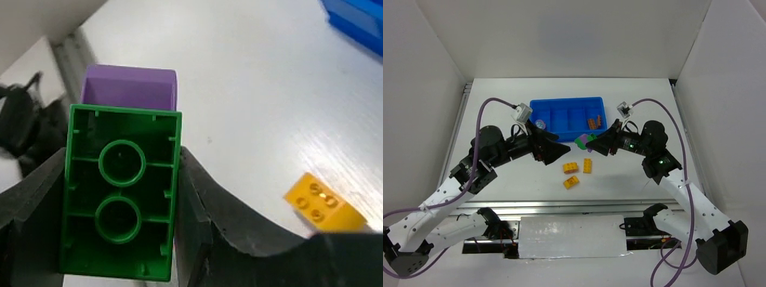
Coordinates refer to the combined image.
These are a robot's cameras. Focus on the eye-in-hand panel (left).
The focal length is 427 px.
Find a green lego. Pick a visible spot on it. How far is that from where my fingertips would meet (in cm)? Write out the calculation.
Where the fingertips would meet: at (122, 155), depth ≈ 14.9 cm
Green lego: at (119, 192), depth ≈ 12.0 cm
Forward = object depth - fingertip depth = 12.0 - 14.9 = -2.9 cm
Right of the fingertips ≈ 0.0 cm
Down from the fingertips ≈ 0.7 cm
Distance = √(forward² + right² + down²) = √((-2.9)² + 0.0² + 0.7²) = 3.0 cm
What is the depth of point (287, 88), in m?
0.463
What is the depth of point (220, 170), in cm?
46.2
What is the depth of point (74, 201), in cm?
12.4
